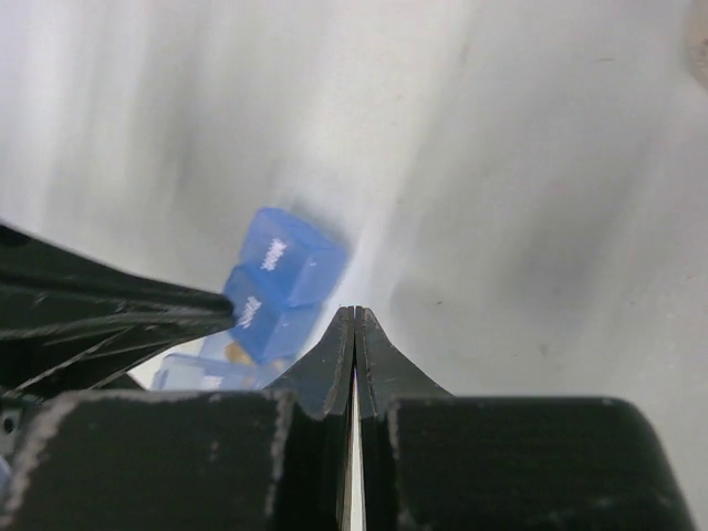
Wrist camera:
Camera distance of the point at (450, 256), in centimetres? 16.4
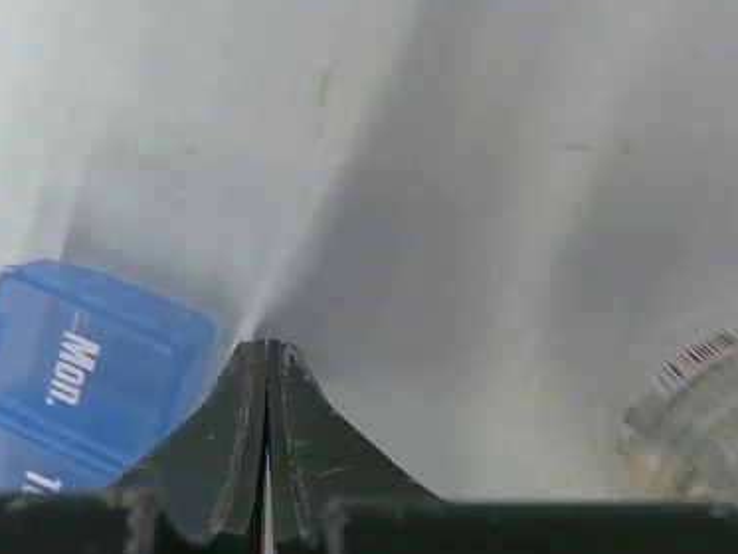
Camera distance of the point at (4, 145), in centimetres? 15.1
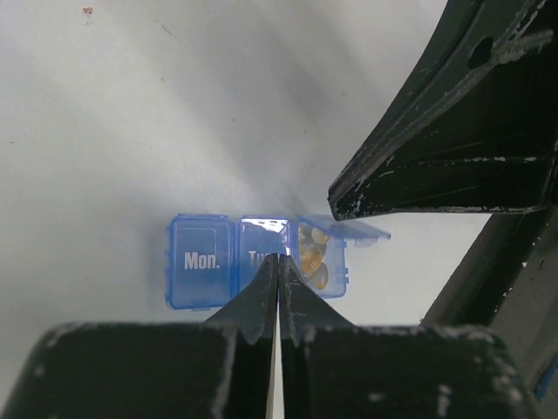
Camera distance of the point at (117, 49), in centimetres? 16.6
